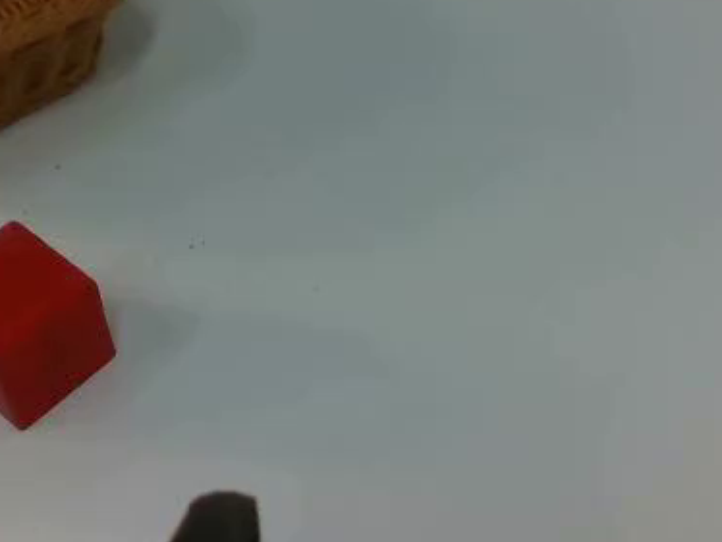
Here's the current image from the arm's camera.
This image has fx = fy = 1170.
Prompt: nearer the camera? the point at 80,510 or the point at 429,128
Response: The point at 80,510 is in front.

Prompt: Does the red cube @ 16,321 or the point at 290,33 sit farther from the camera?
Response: The farther one is the point at 290,33.

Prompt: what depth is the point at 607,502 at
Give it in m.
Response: Maybe 0.432 m.

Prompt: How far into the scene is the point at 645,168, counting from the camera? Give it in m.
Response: 0.537 m.

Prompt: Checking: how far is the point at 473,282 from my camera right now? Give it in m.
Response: Maybe 0.496 m.

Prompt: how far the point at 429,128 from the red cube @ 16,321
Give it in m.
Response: It comes to 0.223 m.

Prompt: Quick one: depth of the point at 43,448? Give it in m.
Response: The camera is 0.446 m from the point at 43,448.

